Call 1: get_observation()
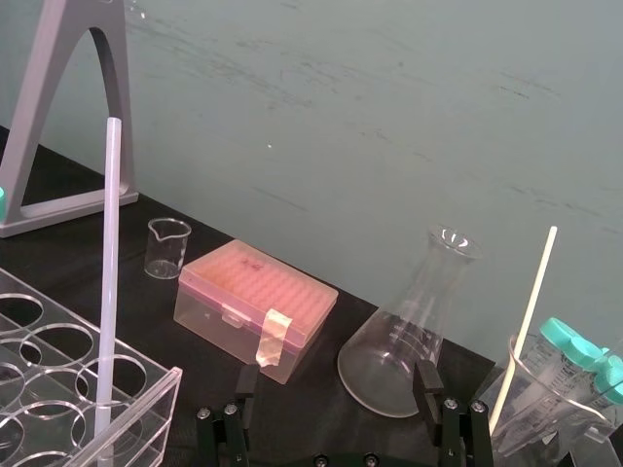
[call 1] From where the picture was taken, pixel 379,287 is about 731mm away.
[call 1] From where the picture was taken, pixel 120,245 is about 399mm away.
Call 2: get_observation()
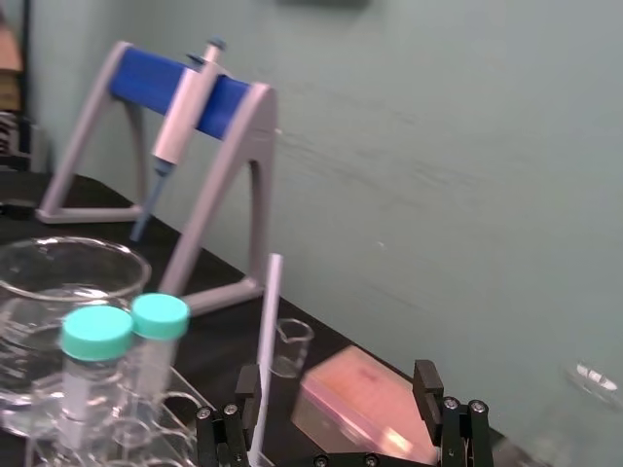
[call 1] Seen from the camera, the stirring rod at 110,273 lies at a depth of 186mm.
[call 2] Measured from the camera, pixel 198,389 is 352mm away.
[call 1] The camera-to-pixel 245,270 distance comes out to 337mm.
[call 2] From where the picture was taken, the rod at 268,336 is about 230mm away.
